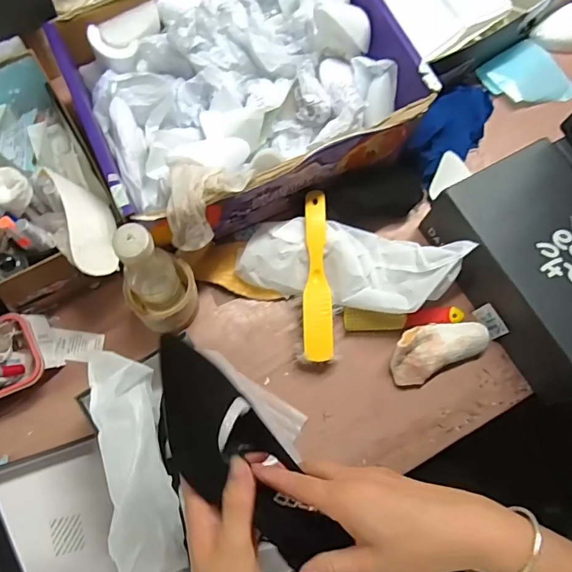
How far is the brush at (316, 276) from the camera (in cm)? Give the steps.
Edges: (318, 191), (317, 363)
True size parallel to the image plane ≈ 23.2 cm
Apparent size = sqrt((318 - 317)^2 + (363 - 191)^2) = 172 px
Focal length ≈ 450 px
Depth = focal length * true size / apparent size = 450 * 23.2 / 172 = 60.7 cm
